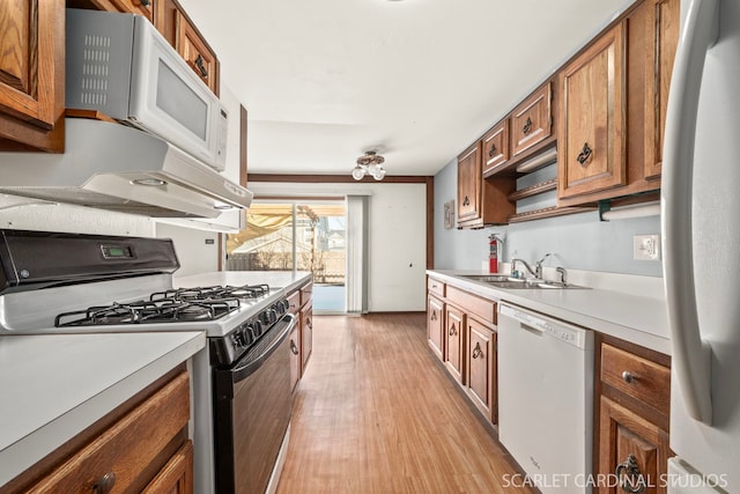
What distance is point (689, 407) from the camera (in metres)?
0.51

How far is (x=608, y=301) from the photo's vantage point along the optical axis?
1393 mm

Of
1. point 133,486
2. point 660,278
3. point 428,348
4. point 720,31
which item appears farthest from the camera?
point 428,348

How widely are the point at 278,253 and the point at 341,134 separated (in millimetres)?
2764

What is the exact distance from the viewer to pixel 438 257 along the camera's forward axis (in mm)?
5152

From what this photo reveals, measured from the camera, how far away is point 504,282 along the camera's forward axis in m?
2.35

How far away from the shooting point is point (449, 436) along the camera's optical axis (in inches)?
75.8

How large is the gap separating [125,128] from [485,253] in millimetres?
3139

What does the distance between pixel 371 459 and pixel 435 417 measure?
0.59 metres

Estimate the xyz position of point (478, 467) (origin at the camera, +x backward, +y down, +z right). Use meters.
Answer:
(-1.66, 1.09, 0.54)

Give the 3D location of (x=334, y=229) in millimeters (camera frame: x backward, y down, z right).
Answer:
(-5684, -294, -598)

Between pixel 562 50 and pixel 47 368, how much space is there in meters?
2.42

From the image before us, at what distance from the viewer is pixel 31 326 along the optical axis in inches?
35.9

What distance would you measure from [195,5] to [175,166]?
3.42 ft

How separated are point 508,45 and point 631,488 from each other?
1.96 meters

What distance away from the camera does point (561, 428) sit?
1220mm

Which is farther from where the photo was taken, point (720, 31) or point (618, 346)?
point (618, 346)

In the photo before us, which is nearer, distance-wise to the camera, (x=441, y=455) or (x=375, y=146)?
(x=441, y=455)

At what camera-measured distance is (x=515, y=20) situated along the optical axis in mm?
1588

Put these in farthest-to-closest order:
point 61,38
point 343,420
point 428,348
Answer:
point 428,348 > point 343,420 > point 61,38

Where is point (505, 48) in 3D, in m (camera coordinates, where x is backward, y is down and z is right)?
(-1.82, -1.08, 0.74)

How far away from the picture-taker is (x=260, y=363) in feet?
3.65

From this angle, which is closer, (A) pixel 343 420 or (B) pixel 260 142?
(A) pixel 343 420
